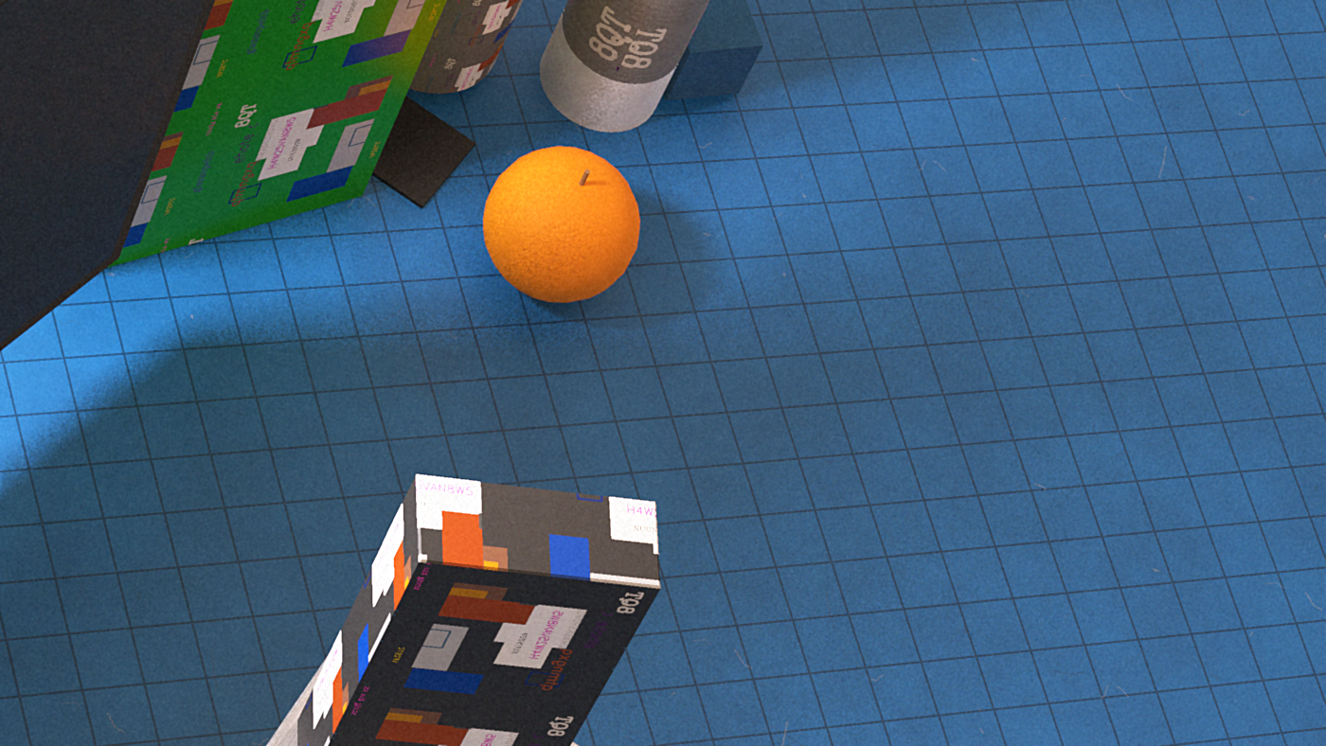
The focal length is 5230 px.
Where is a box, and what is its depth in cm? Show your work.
Pixel: (487, 618)
Opposite edges: (351, 609), (630, 641)
Size in the image = sqrt((630 - 351)^2 + (641 - 609)^2) = 281 px
Real size: about 10.7 cm
Depth = focal length * real size / size in the image = 5230 * 10.7 / 281 = 199.1 cm
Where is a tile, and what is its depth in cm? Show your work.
Pixel: (420, 153)
Opposite edges: (389, 135), (448, 176)
Size in the image = sqrt((448 - 389)^2 + (176 - 135)^2) = 72 px
Real size: about 3.4 cm
Depth = focal length * real size / size in the image = 5230 * 3.4 / 72 = 247.0 cm
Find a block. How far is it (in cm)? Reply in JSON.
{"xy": [717, 53], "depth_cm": 249.8}
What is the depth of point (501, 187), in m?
2.402
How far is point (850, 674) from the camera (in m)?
2.371
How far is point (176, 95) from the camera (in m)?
2.181
